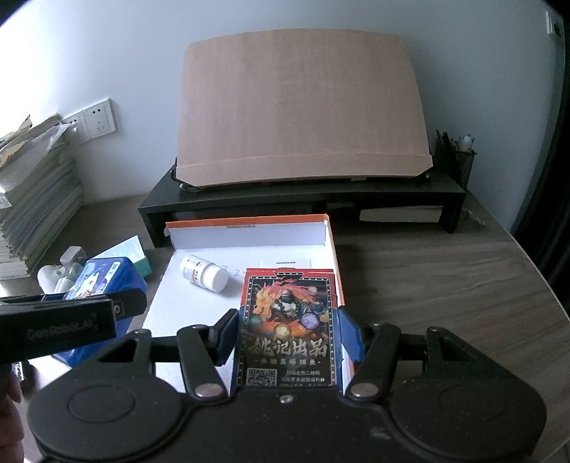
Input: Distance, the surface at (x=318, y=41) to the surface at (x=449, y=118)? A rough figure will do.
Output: About 32 cm.
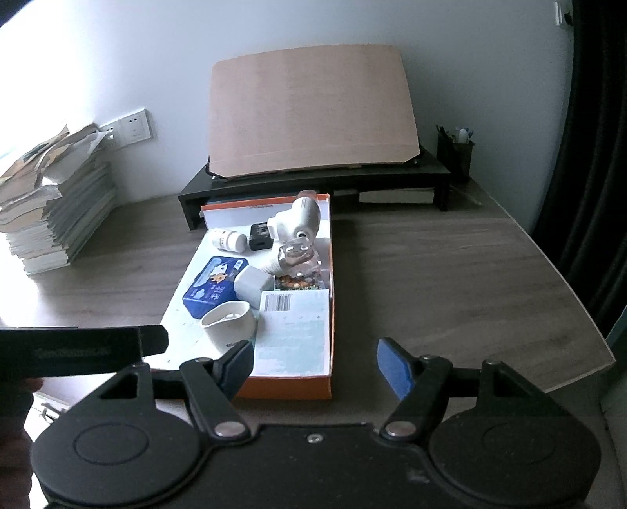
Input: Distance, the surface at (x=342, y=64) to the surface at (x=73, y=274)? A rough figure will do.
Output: About 69 cm.
